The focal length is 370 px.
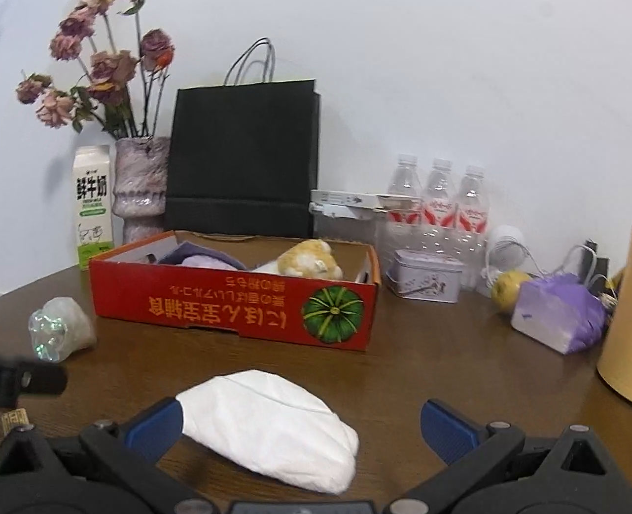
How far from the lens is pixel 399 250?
0.593 meters

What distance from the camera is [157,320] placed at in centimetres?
37.5

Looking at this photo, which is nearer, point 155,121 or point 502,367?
point 502,367

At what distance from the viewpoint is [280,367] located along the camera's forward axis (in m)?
0.313

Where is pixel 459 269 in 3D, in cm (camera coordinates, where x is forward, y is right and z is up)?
(53.7, 22.1, -1.4)

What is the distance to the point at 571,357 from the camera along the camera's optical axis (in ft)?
1.210

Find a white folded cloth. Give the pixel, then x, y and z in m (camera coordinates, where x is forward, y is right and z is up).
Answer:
(273,428), at (0.192, -0.024, -0.097)

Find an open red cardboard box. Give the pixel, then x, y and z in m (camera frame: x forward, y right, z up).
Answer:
(234, 305), at (0.360, -0.082, -0.048)

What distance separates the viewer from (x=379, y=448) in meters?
0.215

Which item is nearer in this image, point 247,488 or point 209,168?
point 247,488

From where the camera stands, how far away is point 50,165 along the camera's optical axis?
0.752 metres

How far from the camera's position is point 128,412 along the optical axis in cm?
22.2

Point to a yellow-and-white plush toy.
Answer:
[310, 263]

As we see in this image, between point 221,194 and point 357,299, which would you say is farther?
point 221,194

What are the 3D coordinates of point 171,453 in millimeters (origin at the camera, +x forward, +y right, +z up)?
(189, -89, -118)

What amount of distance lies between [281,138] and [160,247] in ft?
0.829

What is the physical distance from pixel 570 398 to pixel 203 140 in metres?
0.625

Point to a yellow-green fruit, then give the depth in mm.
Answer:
(508,286), 486 mm

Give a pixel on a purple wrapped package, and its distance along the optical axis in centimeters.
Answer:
[559, 313], 38.6 centimeters

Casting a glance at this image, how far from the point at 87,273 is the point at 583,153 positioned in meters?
0.986

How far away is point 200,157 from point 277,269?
30.3 cm

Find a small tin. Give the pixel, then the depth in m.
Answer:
(426, 273), 0.538 m

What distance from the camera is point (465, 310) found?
0.515 metres
